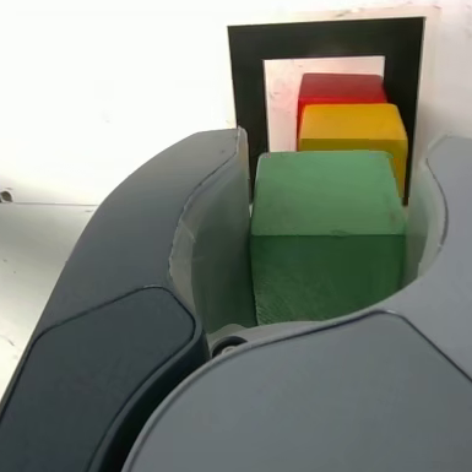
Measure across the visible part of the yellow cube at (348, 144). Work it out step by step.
Actual span ≈ 4.1 cm
Opposite edges: (298, 140), (407, 150)
Apparent span = sqrt((407 - 298)^2 + (150 - 140)^2) = 109 px
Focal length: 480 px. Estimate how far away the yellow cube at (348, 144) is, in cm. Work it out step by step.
Distance from the camera = focal length * actual span / apparent span = 480 * 4.1 / 109 = 18.1 cm
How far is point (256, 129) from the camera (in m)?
0.271
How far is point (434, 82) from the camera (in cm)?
24.3
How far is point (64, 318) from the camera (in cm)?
7.2
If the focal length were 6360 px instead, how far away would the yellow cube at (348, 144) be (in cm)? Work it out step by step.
Distance from the camera = focal length * actual span / apparent span = 6360 * 4.1 / 109 = 239.2 cm
